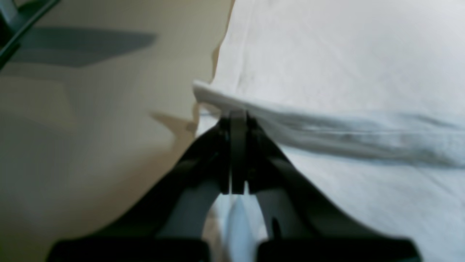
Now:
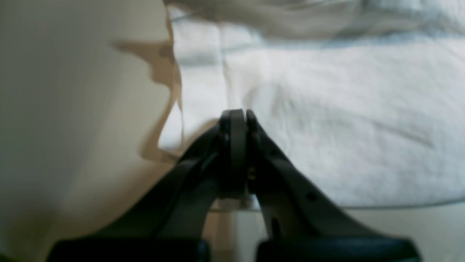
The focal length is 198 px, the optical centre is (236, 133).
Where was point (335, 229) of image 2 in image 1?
on the gripper
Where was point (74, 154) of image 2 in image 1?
out of view
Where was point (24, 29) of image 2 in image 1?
out of view
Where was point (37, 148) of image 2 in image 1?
out of view
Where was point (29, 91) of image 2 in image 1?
out of view
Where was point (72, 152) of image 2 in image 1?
out of view
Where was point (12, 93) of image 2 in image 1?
out of view
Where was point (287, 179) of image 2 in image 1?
on the gripper
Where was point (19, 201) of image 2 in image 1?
out of view
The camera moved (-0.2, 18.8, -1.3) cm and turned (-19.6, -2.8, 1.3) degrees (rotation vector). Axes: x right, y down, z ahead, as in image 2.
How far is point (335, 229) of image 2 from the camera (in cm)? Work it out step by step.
In image 1: it moves with the camera, so can't triangulate
Depth by eye ≈ 5.1 cm
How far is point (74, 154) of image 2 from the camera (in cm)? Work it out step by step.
In image 1: out of view, so can't triangulate
Depth by eye ≈ 15.2 cm
